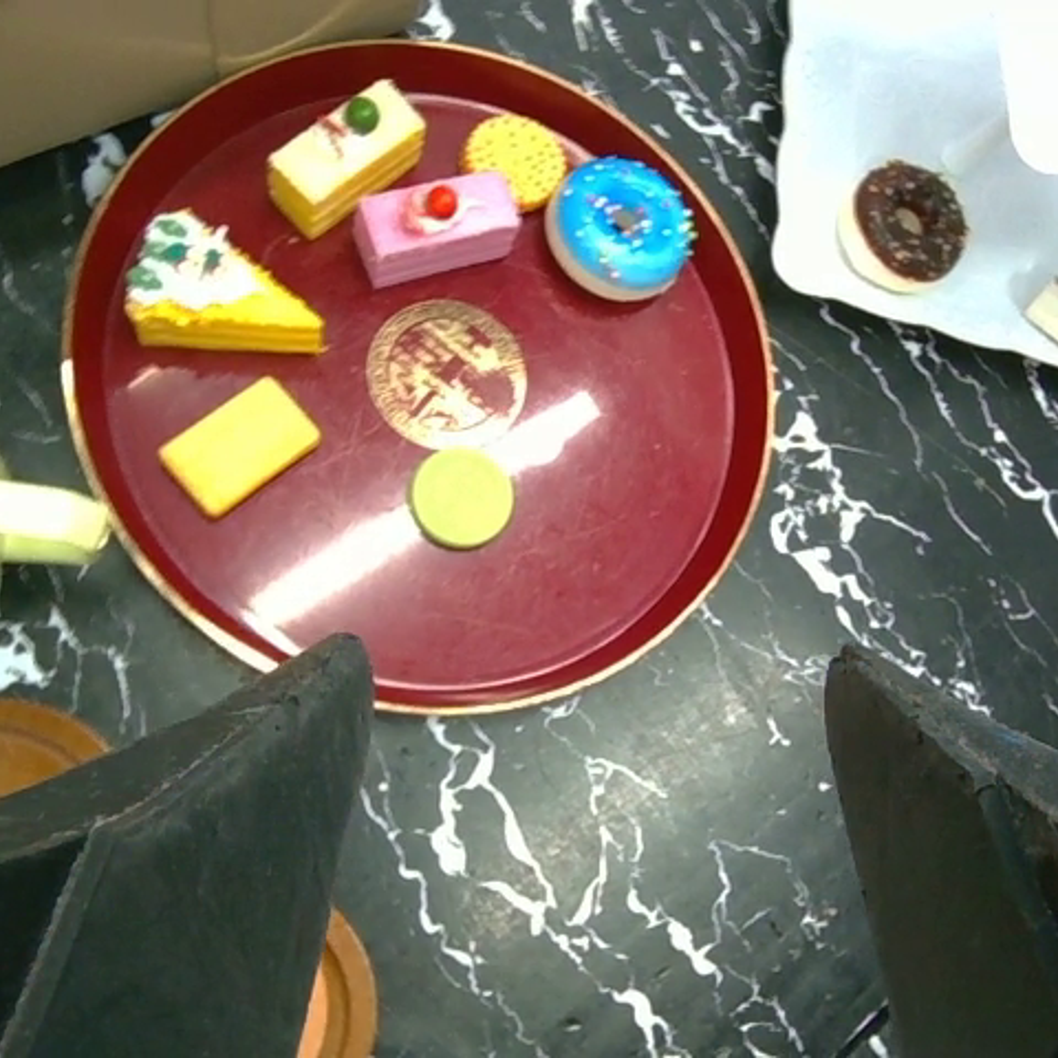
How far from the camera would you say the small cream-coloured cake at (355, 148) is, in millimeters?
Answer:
397 mm
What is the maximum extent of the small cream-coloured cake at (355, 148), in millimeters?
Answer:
73 mm
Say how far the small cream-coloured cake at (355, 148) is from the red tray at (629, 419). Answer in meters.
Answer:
0.167 m
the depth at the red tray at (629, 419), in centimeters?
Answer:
45.3 cm
